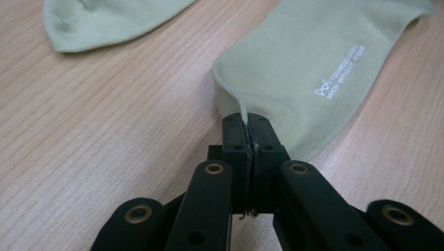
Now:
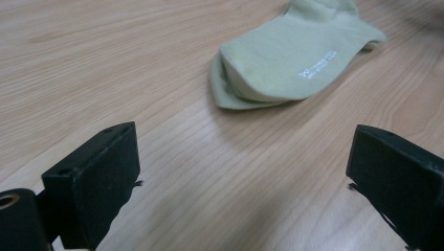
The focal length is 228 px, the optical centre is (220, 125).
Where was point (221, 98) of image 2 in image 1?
moved
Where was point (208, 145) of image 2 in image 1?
[24, 161]
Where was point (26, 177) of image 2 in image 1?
out of view
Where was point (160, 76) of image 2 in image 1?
out of view
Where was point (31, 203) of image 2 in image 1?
on the gripper
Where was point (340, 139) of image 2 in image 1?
[203, 111]
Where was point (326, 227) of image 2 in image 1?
hidden
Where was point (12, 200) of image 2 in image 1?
on the gripper
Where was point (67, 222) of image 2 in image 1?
on the gripper
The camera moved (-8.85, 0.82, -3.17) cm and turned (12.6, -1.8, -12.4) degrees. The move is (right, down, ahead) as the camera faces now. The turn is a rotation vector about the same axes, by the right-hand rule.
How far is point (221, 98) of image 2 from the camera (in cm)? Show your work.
In image 1: it moved, so can't triangulate
Estimated depth ≈ 15.2 cm
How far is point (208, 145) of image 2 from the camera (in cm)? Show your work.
In image 1: (24, 161)
Lens distortion: small
Without the rotation = (24, 161) rotated by (-12.6, 1.8, 12.4) degrees = (20, 169)
Shift in x = 20 - 208 = -188 px
Pixels from centre = 20 - 220 = -200 px
Depth = (focal length · move right - pixels from centre · move ahead) / shift = (228 · (-8.85) - (-200) · (-3.17)) / (-188) = (-2017.8 - 634) / (-188) = -2651.8 / (-188) = 14.1 cm
